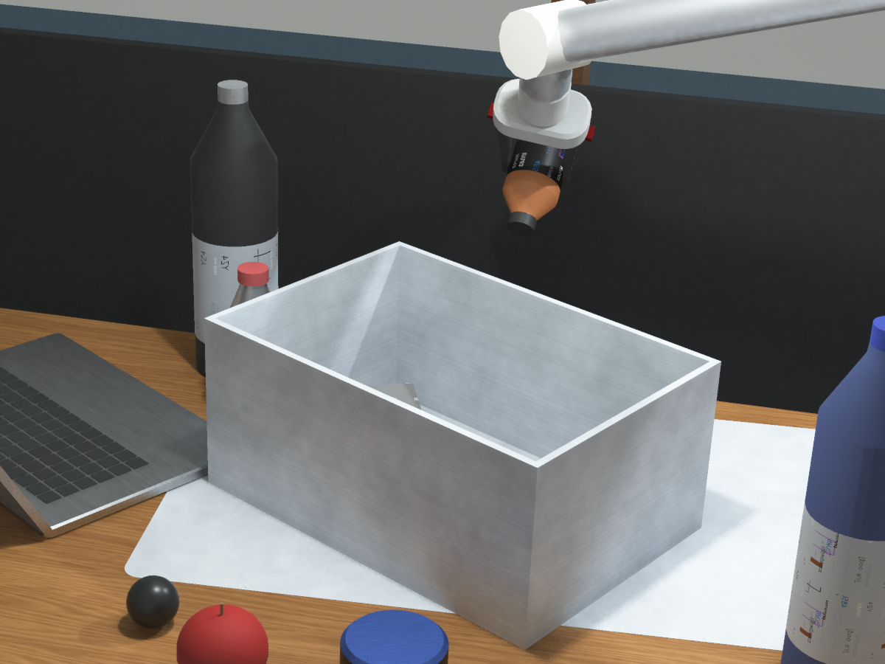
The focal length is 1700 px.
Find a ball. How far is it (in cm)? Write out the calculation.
Position in the image: (153, 601)
Edges: (152, 575), (152, 628)
Apparent size = 628 - 575 = 53 px
Physical size ≈ 4.2 cm
Depth = focal length × physical size / apparent size = 1700 × 4.2 / 53 = 134.7 cm
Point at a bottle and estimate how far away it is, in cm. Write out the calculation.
Position in the image: (231, 206)
Edges: (191, 229), (278, 227)
Apparent size = √((278 - 191)² + (229 - 227)²) = 87 px
Physical size ≈ 8.7 cm
Depth = focal length × physical size / apparent size = 1700 × 8.7 / 87 = 170.0 cm
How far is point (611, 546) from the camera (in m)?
1.44
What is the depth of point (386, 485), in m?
1.43
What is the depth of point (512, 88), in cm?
172.9
